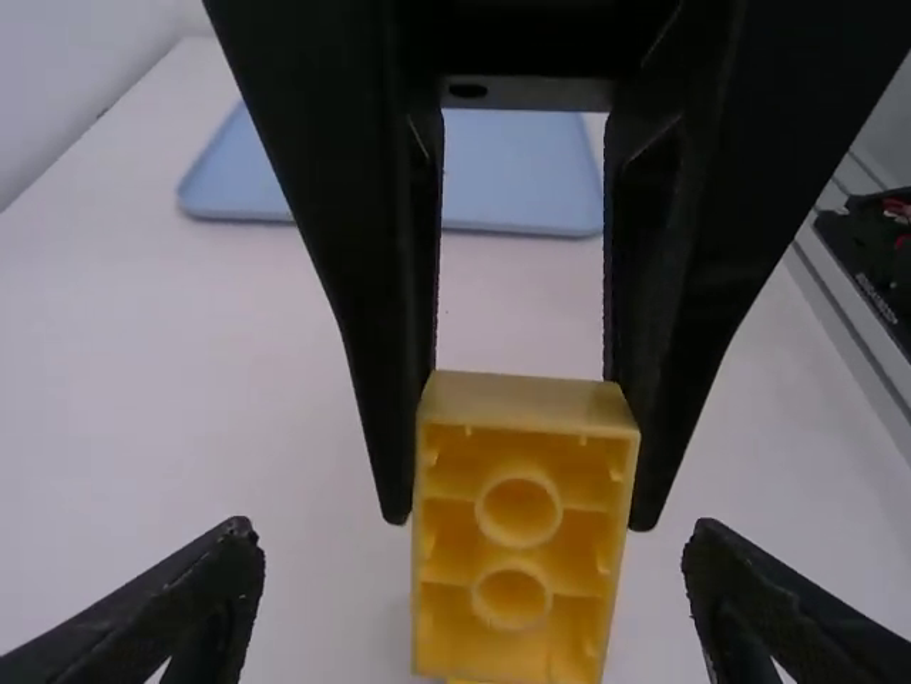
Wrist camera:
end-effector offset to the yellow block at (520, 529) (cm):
0.7 right; 1.1 up; 0.6 back
